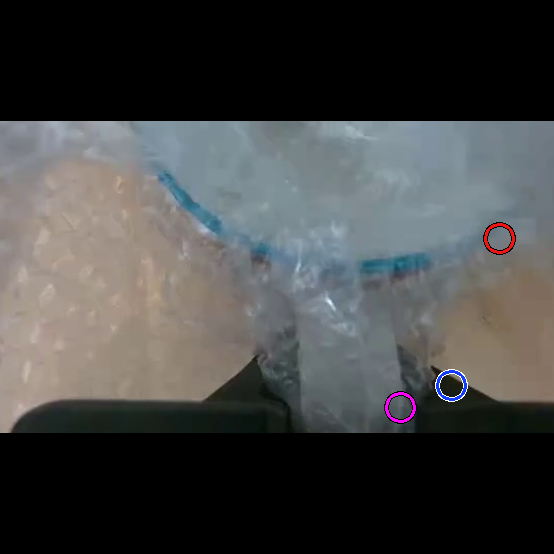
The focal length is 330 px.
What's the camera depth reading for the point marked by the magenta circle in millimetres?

About 61mm

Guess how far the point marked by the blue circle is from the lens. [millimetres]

About 61mm

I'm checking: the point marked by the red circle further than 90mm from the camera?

Yes

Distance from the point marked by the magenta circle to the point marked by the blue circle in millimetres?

About 11mm

